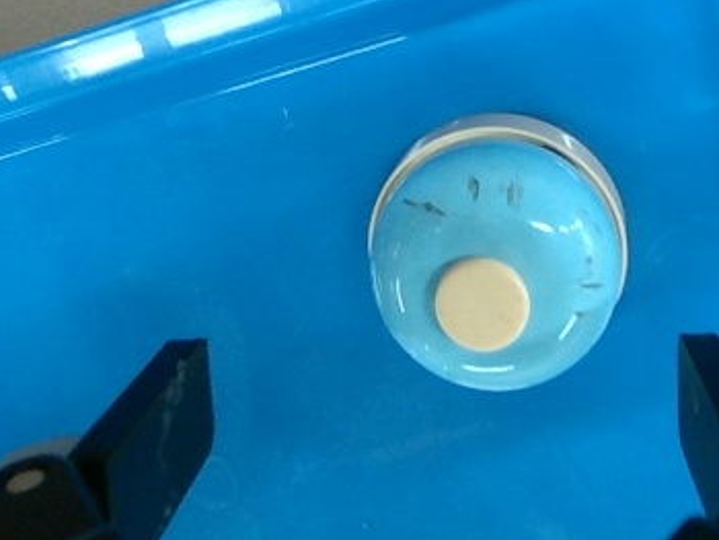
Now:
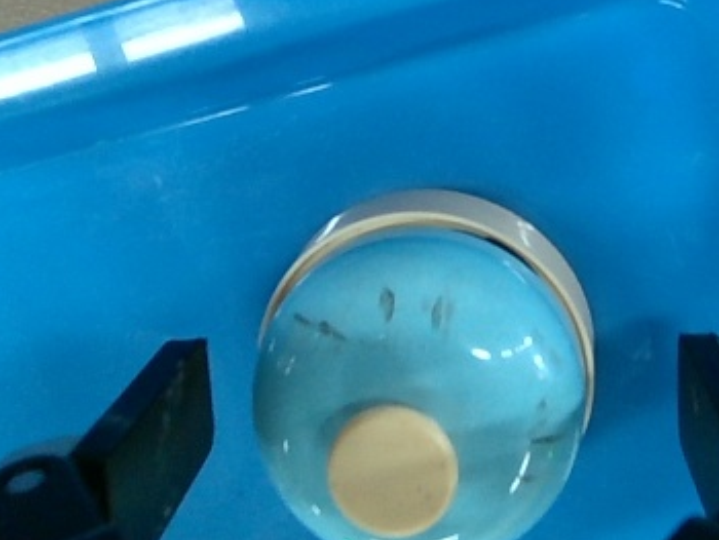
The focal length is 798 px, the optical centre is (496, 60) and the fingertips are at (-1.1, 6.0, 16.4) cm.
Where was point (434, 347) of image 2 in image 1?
[509, 218]
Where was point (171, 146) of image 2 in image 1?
[282, 88]
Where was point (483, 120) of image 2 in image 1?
[535, 59]
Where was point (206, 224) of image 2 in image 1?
[316, 148]
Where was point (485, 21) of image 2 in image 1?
out of view
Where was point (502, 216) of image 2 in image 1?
[552, 131]
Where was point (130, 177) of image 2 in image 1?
[248, 114]
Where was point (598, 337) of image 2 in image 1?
[629, 224]
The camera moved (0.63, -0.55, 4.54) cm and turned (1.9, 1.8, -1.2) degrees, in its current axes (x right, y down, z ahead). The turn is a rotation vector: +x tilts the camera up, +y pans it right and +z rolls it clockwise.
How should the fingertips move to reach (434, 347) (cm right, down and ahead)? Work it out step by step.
In image 1: (509, 218)
Lens distortion: small
Corrected for the turn = (509, 218) rotated by (-1.9, -1.8, 1.2) degrees = (480, 246)
Parallax in y = 246 − 347 = -101 px
Pixels from centre = 246 − 60 = 186 px
Depth = (focal length × move down − pixels from centre × move ahead) ÷ parallax = (798 × (-0.55) − 186 × 4.54) ÷ (-101) = (-438.9 − 844.44) ÷ (-101) = -1283.34 ÷ (-101) = 12.7 cm
Right of the camera = (x − centre x) × depth ÷ focal length = (434 − 496) × 12.7 ÷ 798 = -1.0 cm
Down from the camera = (y − centre y) × depth ÷ focal length = (347 − 60) × 12.7 ÷ 798 = 4.6 cm
From the fingertips = (right, down, depth) − fingertips = (-1.0, 4.6, 12.7) − (-1.1, 6.0, 16.4) = (0.1, -1.4, -3.7) cm
Between the fingers? maybe
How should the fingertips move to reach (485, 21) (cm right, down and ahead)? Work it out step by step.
In image 1: out of view, so can't triangulate
Estimated depth ≈ 14.4 cm
Right of the camera = (x − centre x) × depth ÷ focal length = (485 − 496) × 14.4 ÷ 798 = -0.2 cm
Down from the camera = (y − centre y) × depth ÷ focal length = (21 − 60) × 14.4 ÷ 798 = -0.7 cm
From the fingertips = (right, down, depth) − fingertips = (-0.2, -0.7, 14.4) − (-1.1, 6.0, 16.4) = (0.9, -6.7, -2.0) cm
Between the fingers? no
